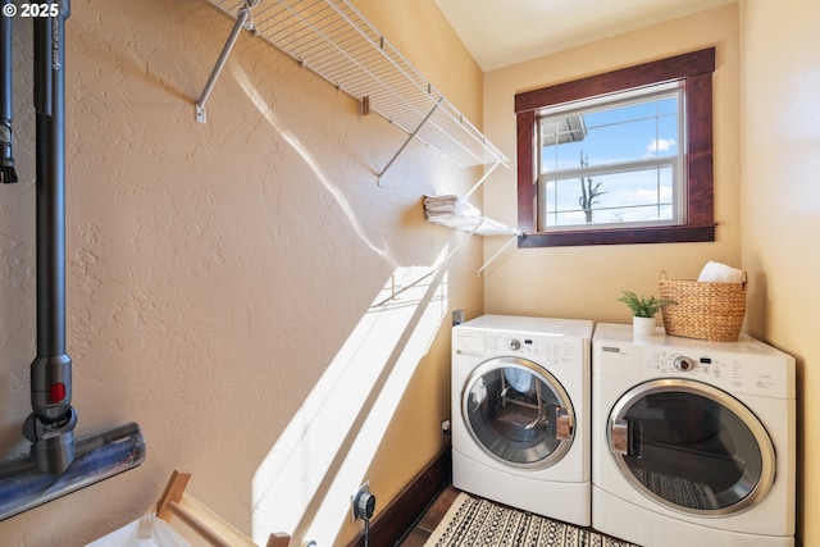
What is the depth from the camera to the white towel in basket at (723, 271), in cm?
172.7
